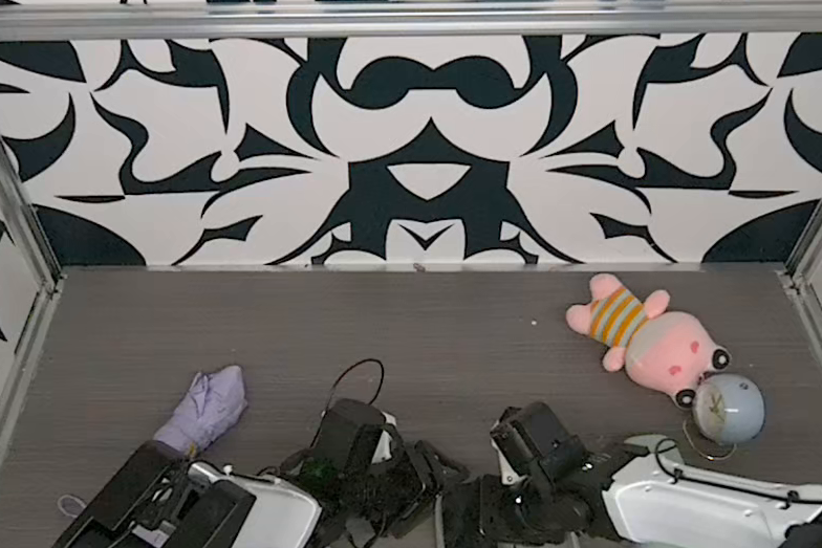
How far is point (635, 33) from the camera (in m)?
0.988
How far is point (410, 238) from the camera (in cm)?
124.0
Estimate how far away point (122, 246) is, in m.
1.253
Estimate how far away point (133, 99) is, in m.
1.044
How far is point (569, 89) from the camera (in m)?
1.052
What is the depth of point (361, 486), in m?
0.834
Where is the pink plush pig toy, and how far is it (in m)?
(671, 353), 1.048 m
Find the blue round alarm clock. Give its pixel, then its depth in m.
(728, 410), 0.974 m
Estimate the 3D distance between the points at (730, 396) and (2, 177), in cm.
100.8
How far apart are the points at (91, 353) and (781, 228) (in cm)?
104.8
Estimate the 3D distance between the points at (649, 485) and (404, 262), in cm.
71.4
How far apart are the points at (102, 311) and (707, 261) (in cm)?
94.4
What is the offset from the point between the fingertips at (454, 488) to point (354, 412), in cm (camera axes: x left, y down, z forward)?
11.3, -10.4, -14.9
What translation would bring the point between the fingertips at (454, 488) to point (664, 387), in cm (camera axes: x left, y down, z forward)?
-28.7, -11.8, 10.1
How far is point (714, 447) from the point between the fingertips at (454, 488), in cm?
34.2
